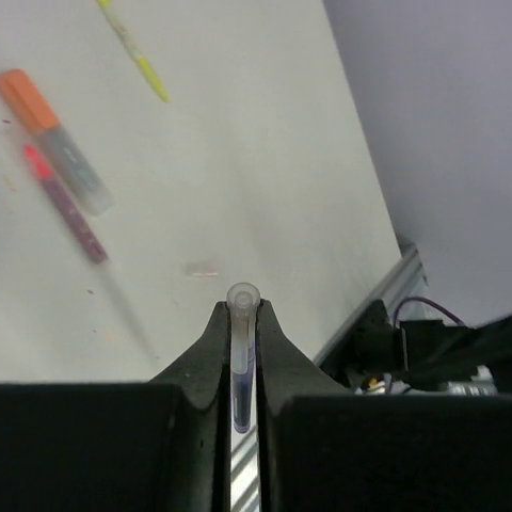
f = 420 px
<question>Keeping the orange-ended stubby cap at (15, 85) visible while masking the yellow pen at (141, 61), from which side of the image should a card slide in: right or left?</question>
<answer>right</answer>
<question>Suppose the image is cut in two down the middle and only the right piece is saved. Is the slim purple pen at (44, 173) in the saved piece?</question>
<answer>no</answer>
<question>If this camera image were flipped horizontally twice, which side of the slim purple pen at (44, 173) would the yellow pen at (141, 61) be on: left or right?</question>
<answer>right</answer>
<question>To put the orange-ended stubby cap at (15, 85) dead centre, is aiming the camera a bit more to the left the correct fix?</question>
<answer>yes</answer>
